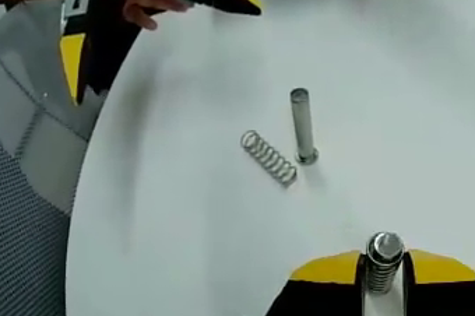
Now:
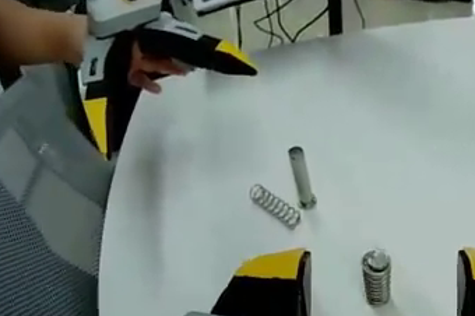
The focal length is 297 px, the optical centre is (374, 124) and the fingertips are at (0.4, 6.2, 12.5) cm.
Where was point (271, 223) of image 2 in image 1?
[262, 177]
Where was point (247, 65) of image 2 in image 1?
[252, 3]
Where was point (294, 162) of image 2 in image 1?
[296, 108]
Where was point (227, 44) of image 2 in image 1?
out of view
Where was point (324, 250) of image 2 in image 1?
[321, 217]
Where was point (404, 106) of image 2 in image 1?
[430, 59]
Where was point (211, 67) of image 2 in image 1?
[212, 4]
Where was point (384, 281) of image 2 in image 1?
[391, 273]
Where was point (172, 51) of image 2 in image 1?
out of view
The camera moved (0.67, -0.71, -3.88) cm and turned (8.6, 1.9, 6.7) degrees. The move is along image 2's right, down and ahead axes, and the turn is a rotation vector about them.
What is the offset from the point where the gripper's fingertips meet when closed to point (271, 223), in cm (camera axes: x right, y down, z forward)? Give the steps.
In image 1: (262, 177)
Lens distortion: too large to triangulate
Depth ≈ 22.4 cm
Right of the camera ≈ -8.5 cm
Down from the camera ≈ 8.1 cm
Offset = (right, down, depth) - fingertips = (-8.5, 8.1, 22.4) - (0.4, 6.2, 12.5) = (-8.9, 1.9, 9.9) cm
Is that point where the fingertips would close? no
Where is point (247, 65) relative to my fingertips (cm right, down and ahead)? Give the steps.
In image 1: (252, 3)
Lens distortion: too large to triangulate
Depth ≈ 25.9 cm
Right of the camera ≈ -12.0 cm
Down from the camera ≈ -5.6 cm
Offset = (right, down, depth) - fingertips = (-12.0, -5.6, 25.9) - (0.4, 6.2, 12.5) = (-12.4, -11.8, 13.4) cm
Is that point where the fingertips would close? no
